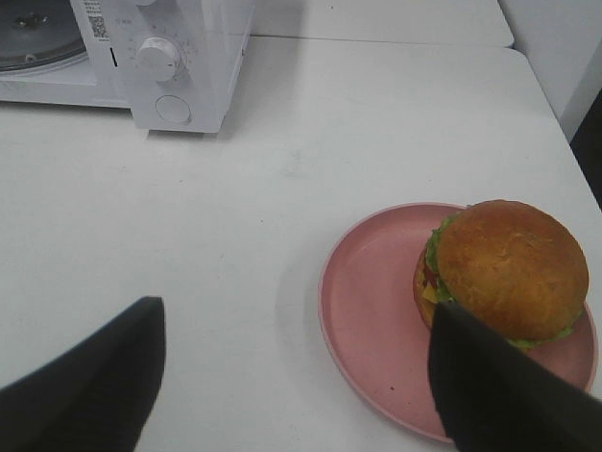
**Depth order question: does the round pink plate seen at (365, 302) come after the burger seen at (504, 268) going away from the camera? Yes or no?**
Yes

